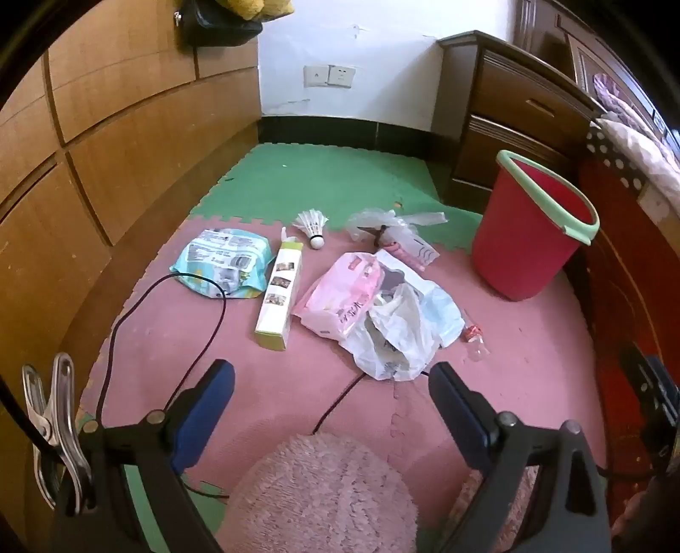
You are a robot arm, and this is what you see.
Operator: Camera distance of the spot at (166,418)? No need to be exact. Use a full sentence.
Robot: In this image, the depth of the spot at (166,418) is roughly 0.07 meters.
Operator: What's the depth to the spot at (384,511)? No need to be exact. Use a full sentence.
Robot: The spot at (384,511) lies at roughly 0.16 meters from the camera.
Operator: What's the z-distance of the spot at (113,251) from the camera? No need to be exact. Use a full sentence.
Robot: Seen from the camera, the spot at (113,251) lies at a depth of 0.37 meters.
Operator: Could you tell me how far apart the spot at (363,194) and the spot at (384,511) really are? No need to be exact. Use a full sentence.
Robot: Measured point to point, the spot at (363,194) and the spot at (384,511) are 0.71 meters apart.
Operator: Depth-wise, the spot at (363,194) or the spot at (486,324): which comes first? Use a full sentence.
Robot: Comparing how far the spot at (363,194) and the spot at (486,324) are from the camera, the nearer is the spot at (486,324).
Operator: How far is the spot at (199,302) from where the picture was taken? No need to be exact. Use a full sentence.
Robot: The camera sees the spot at (199,302) at a depth of 0.45 meters.
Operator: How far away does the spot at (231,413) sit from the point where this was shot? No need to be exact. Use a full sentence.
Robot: The estimated depth of the spot at (231,413) from the camera is 0.33 meters.
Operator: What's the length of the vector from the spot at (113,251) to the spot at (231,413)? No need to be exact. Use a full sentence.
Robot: Between the spot at (113,251) and the spot at (231,413), the distance is 0.38 meters.
